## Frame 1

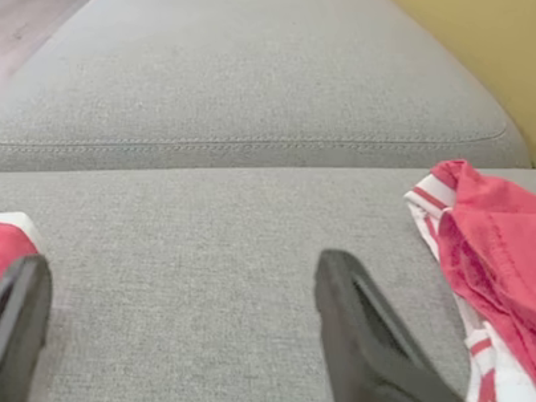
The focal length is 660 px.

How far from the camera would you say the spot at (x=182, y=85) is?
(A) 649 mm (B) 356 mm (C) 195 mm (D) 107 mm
A
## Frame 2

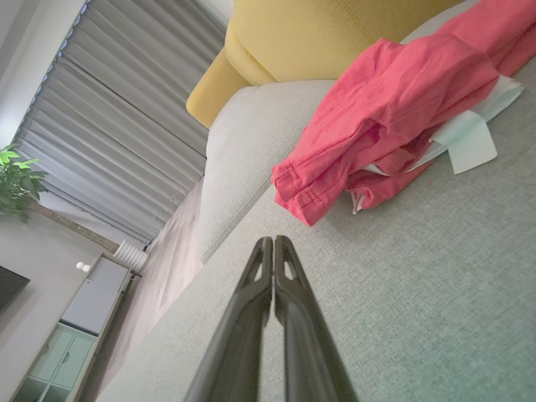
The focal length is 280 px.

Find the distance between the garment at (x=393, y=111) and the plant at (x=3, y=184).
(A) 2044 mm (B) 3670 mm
B
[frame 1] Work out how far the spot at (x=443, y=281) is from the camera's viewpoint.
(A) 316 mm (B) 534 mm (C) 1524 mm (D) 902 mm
A
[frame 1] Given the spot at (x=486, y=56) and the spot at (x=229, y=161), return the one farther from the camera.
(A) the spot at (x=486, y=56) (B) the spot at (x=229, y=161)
A
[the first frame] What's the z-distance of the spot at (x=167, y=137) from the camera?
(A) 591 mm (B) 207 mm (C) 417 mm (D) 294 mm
A
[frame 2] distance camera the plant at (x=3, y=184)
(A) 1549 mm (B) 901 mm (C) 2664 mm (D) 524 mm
C
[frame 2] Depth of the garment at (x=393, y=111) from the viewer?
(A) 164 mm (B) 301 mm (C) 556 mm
A
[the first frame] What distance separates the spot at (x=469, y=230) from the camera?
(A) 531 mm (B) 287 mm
B
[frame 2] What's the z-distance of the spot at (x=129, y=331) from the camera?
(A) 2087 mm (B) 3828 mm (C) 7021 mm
A
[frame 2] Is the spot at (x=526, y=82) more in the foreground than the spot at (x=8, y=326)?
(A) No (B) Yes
B
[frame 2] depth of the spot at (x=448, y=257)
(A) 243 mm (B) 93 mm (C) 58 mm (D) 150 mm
D
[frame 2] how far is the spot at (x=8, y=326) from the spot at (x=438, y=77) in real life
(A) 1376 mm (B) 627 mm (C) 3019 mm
C
